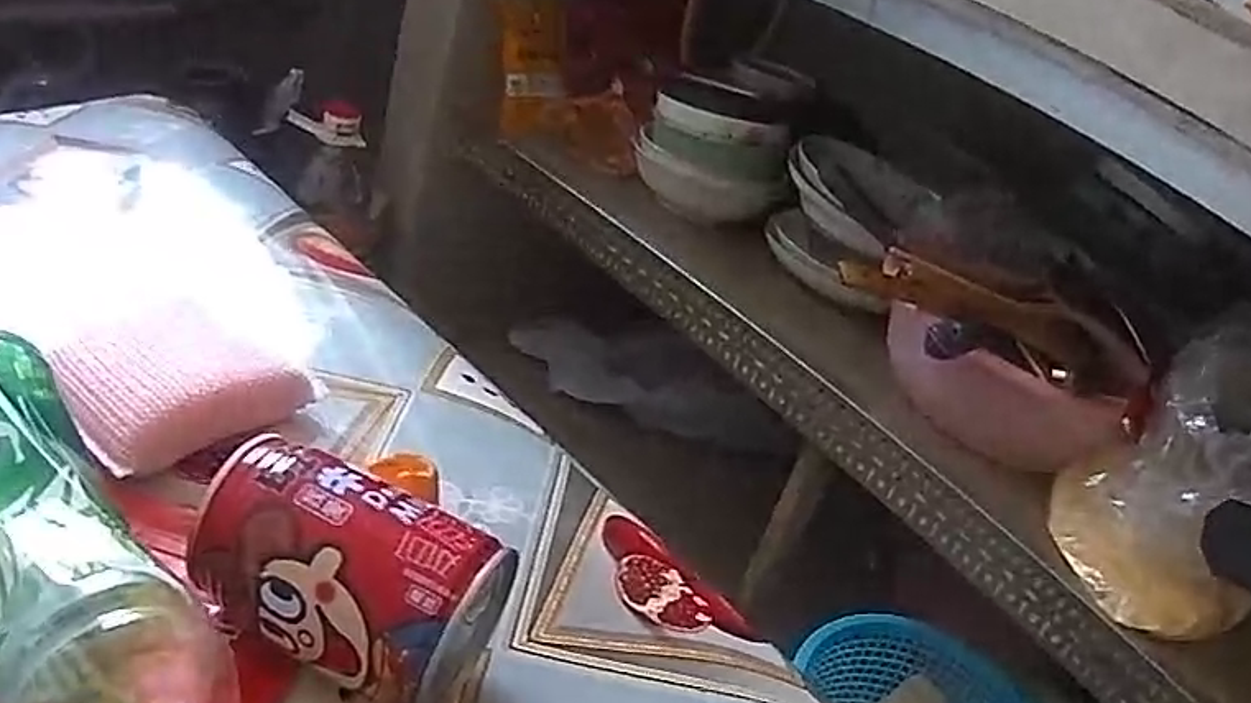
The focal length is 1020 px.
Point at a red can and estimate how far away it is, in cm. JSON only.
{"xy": [375, 587], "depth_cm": 28.7}
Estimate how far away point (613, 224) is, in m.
1.010
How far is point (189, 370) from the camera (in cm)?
39.6
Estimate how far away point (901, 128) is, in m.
1.196
